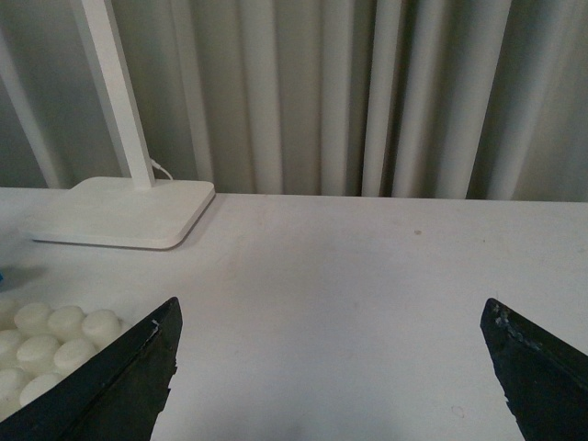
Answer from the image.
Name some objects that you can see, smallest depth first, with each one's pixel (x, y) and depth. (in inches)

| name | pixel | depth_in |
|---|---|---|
| gray curtain | [423, 98] | 18.7 |
| white desk lamp | [141, 210] | 19.1 |

